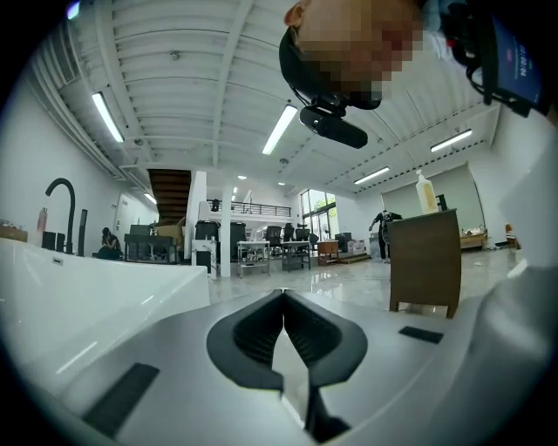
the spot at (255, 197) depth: 19.4 ft
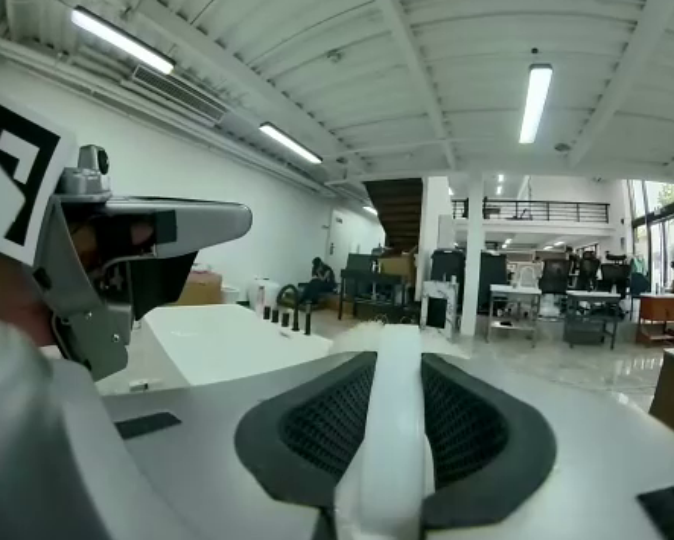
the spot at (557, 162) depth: 7.5 ft
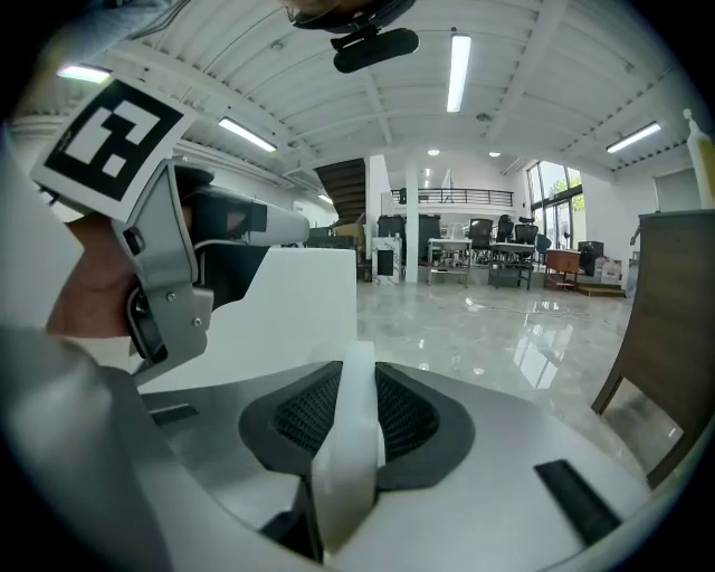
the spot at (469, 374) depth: 2.3 ft
